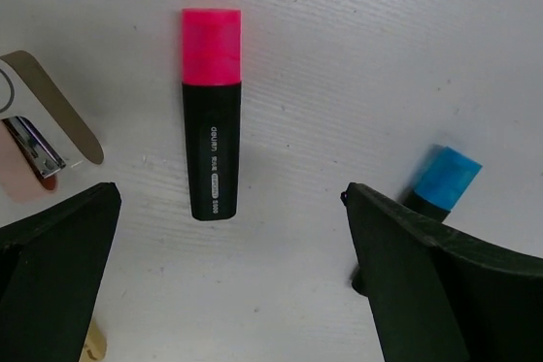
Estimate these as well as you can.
1. Straight-line distance, the stapler at pixel (x=16, y=129) to the pink-cap marker at pixel (x=212, y=124) in cm? Return JSON.
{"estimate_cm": 8.3}
2. Measured side to side, is the pink-cap marker at pixel (x=212, y=124) larger than 1.5 centimetres? Return JSON.
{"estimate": true}
3. Depth estimate for the pink-cap marker at pixel (x=212, y=124), please. Answer in cm. Return JSON.
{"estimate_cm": 17.9}
4. How long is the pink-cap marker at pixel (x=212, y=124), as best you can tell in cm? Return JSON.
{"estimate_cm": 10.4}
